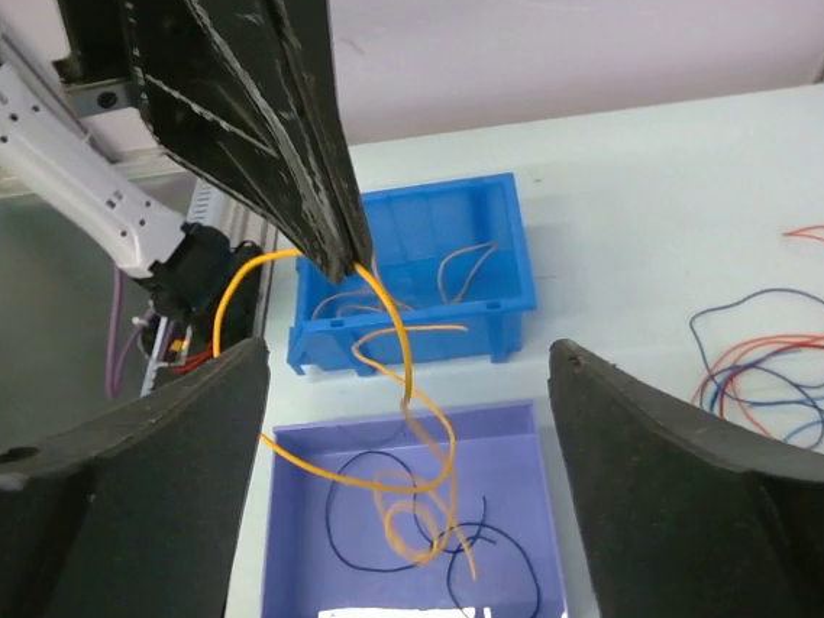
Q1. Is the purple plastic bin at (x=313, y=592) right of the gripper or left of it?
A1. left

Q2. How much does the wrist need to advance for the fingertips to be even with the purple plastic bin at (x=313, y=592)? Report lengths in inches.
A2. 0.7 inches

